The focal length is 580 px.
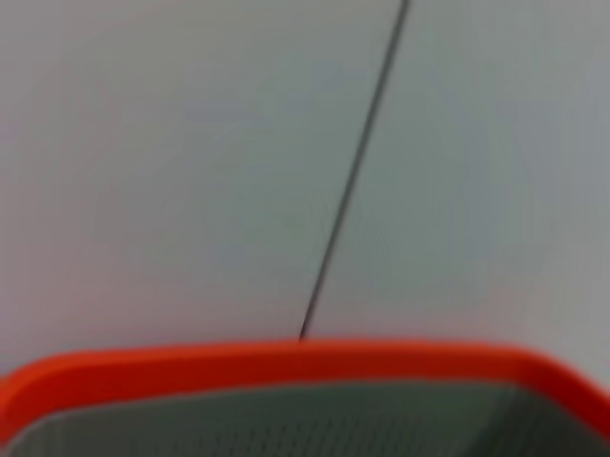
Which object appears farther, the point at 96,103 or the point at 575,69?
the point at 575,69

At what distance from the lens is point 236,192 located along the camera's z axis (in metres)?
0.31

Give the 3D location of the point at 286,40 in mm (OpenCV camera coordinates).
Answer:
(-6, -94, 286)

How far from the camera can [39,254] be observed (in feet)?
0.94

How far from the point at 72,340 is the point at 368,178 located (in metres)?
0.18

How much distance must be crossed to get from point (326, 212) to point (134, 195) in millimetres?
106

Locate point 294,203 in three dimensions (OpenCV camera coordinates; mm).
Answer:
(-2, -16, 322)

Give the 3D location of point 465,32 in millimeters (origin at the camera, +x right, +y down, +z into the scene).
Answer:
(89, -107, 314)

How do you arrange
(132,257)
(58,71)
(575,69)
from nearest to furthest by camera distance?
(58,71) → (132,257) → (575,69)

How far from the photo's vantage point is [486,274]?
38.7 centimetres

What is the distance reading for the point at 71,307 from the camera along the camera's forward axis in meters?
0.30

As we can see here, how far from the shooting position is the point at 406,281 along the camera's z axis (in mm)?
367

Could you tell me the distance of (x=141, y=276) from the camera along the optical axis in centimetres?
30.9

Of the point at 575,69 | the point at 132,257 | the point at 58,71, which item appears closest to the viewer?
the point at 58,71

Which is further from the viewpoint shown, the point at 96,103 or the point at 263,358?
the point at 263,358

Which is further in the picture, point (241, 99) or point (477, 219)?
point (477, 219)

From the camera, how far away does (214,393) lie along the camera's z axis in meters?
0.31

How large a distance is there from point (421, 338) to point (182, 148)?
20.6 centimetres

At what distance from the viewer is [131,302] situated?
31.2 cm

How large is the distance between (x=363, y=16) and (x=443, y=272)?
169mm

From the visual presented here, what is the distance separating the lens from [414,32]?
0.30 metres

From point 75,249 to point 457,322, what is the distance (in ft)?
0.81

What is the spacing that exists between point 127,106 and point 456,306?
0.24 metres
